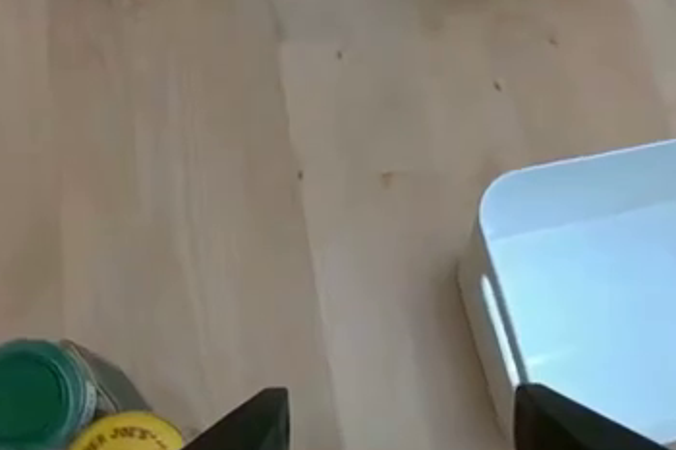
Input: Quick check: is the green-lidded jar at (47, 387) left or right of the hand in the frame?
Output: left
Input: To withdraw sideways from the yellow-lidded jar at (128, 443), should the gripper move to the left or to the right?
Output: right
